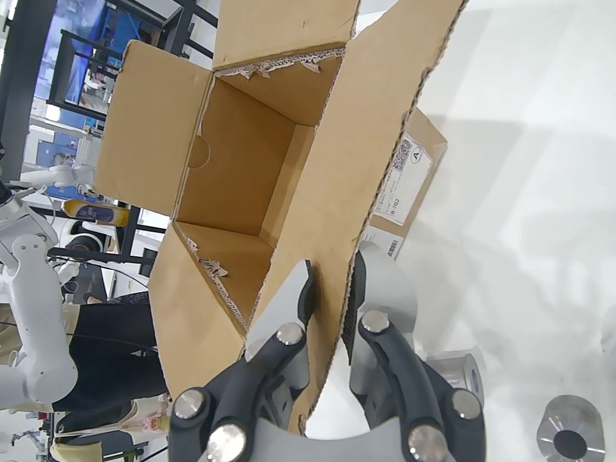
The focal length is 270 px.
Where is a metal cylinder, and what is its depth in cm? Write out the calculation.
Pixel: (572, 435)
Opposite edges: (536, 435), (603, 435)
Span in pixels = 603 - 536 = 67 px
True span ≈ 3.9 cm
Depth = focal length × true span / span in pixels = 270 × 3.9 / 67 = 15.7 cm
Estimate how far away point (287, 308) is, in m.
0.098
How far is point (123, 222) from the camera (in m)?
0.836
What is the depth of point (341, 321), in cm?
10.9
